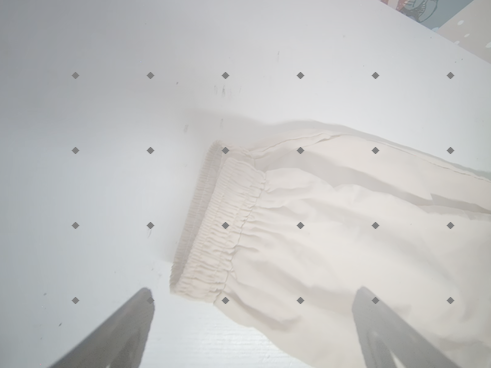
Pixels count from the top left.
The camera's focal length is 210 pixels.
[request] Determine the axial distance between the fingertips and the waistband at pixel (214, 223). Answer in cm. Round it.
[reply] approximately 9 cm
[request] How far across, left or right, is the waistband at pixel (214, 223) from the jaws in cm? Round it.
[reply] 3 cm to the left
